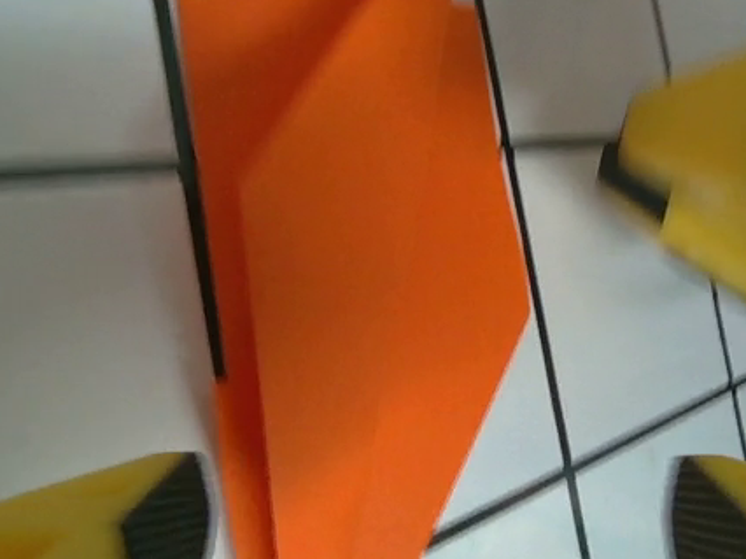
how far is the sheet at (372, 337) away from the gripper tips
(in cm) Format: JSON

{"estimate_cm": 7.1}

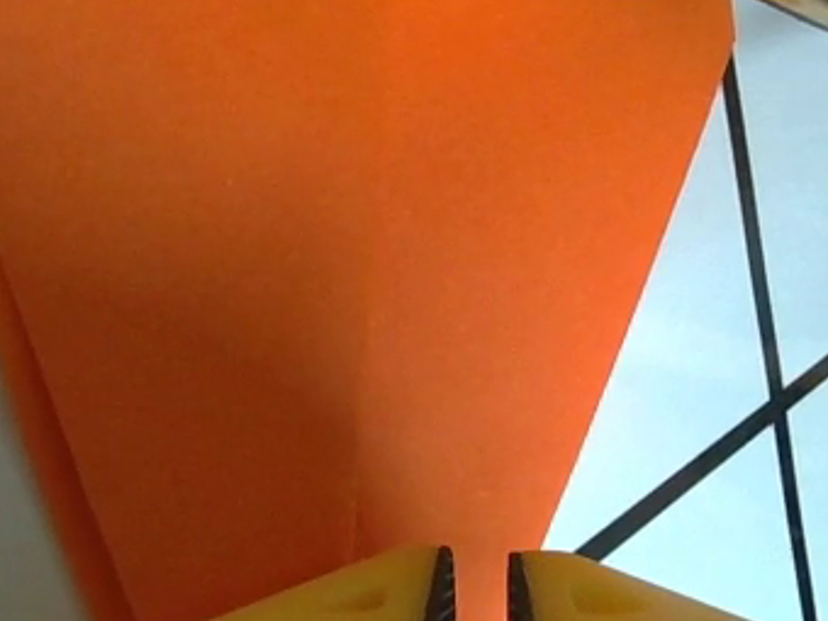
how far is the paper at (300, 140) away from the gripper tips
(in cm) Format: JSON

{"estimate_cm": 4.8}

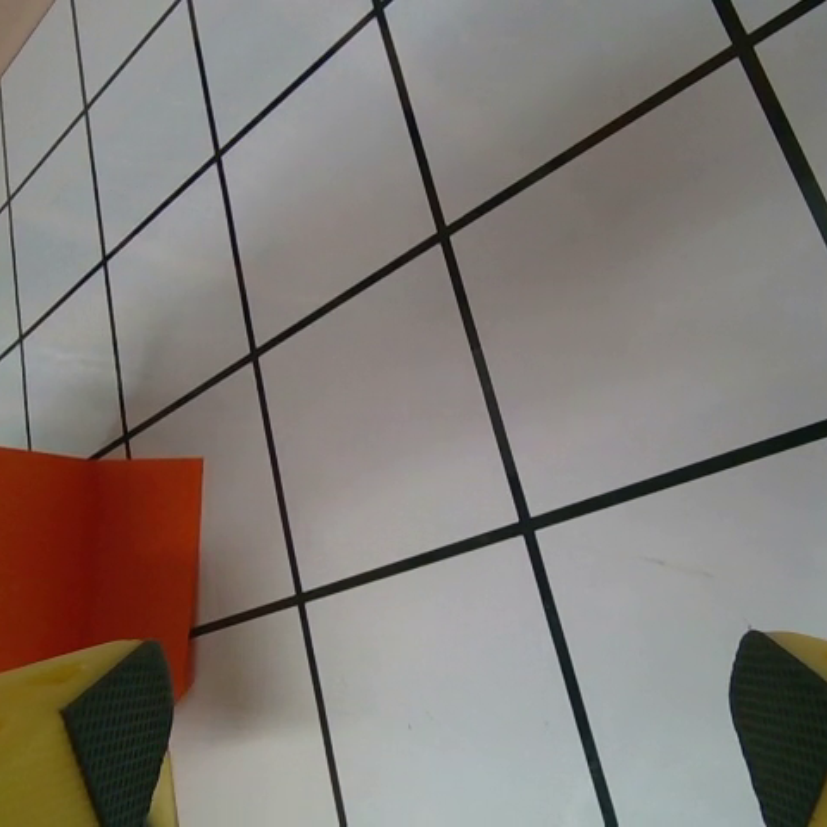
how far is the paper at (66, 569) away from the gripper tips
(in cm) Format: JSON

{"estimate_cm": 28.4}

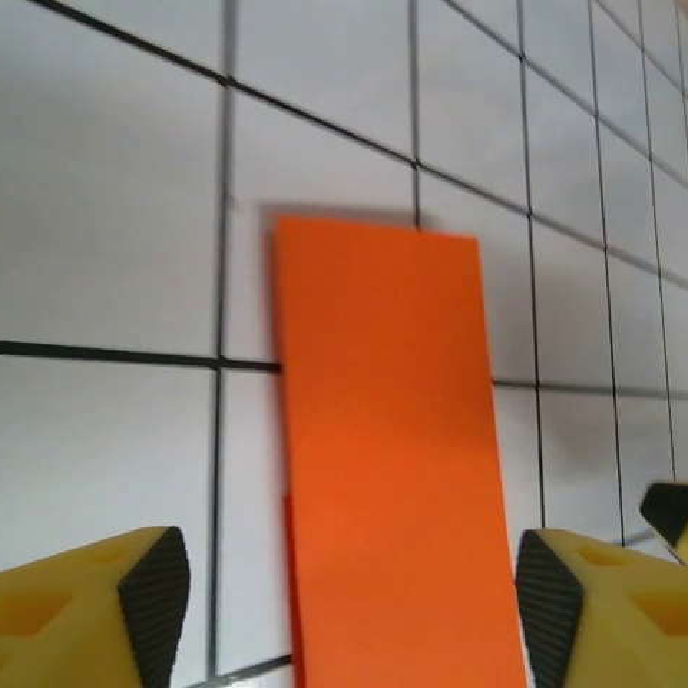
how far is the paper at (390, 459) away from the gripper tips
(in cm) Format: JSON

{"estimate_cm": 13.5}

